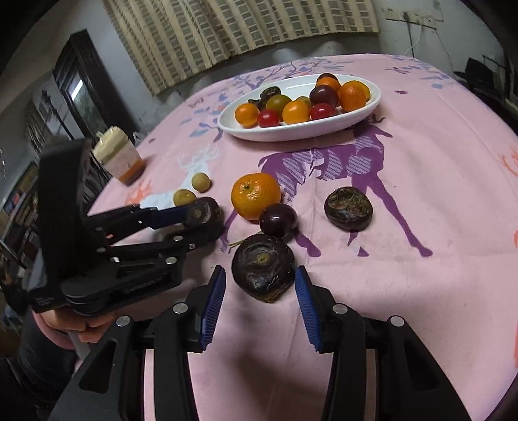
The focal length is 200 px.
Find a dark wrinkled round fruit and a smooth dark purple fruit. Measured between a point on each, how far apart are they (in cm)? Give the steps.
Dark wrinkled round fruit: pixel (263, 271), depth ≈ 11.8 cm
Smooth dark purple fruit: pixel (277, 220), depth ≈ 13.9 cm
Gap in the image plane ≈ 3.3 cm
Depth gap = 13.9 - 11.8 = 2.1 cm
Total distance = √(gap in the image plane² + depth gap²) = √(3.3² + 2.1²) = 3.9 cm
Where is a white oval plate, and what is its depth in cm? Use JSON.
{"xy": [297, 86], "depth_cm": 32.6}
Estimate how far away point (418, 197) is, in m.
0.127
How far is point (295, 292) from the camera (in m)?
0.124
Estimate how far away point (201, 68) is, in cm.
80.3
